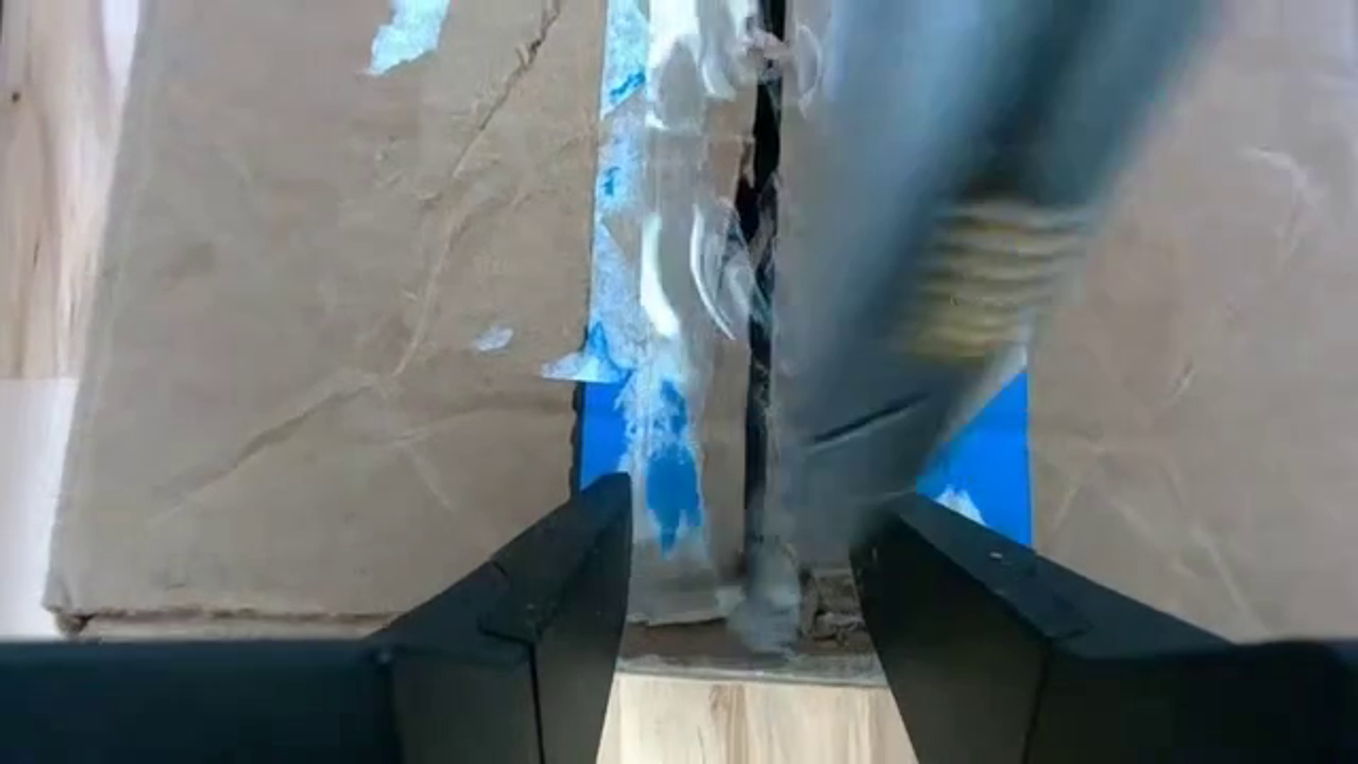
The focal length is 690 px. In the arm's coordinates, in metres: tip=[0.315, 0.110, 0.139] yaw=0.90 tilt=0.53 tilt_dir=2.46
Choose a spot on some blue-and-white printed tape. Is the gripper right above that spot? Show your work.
Blue-and-white printed tape: at (660, 459)
Where the gripper would land: (747, 508)
Offset right in the image ≈ -0.014 m
Offset up in the image ≈ 0.008 m
Image right, in the arm's axes = (cos(yaw), sin(yaw)) = (cos(0.90), sin(0.90)) = (0.622, 0.783)
Image up, in the arm's axes = (-sin(yaw), cos(yaw)) = (-0.783, 0.622)
Move = offset right * image right + offset up * image up = -0.014 * (0.622, 0.783) + 0.008 * (-0.783, 0.622) = (-0.015, -0.006) m
New position = tip + move = (0.315, 0.110) + (-0.015, -0.006) = (0.300, 0.104) m
Length of the move = sqrt((-0.015)^2 + (-0.006)^2) = 0.016 m
Lined up (within 0.02 m)? 0.016 < 0.02, so yes
